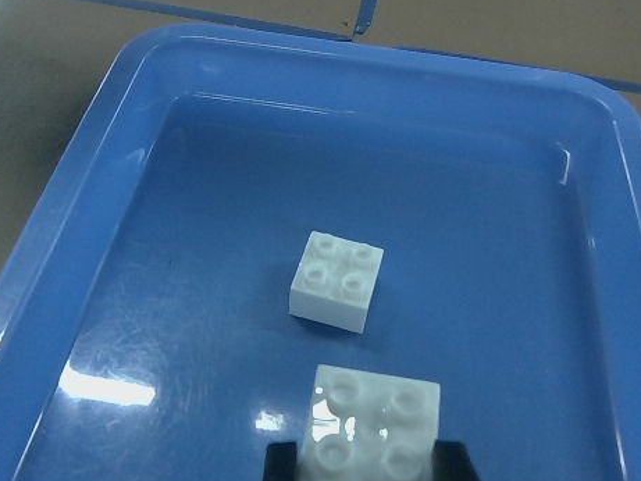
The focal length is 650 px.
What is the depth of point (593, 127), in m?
0.330
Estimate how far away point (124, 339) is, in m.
0.264
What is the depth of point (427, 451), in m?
0.151
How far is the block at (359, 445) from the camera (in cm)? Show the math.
Real size ≈ 3.0 cm
Edge pixels: (305, 437), (430, 457)
Apparent size = √((430 − 305)² + (457 − 437)²) = 127 px
Depth = focal length × real size ÷ apparent size = 650 × 3.0 ÷ 127 = 15.4 cm
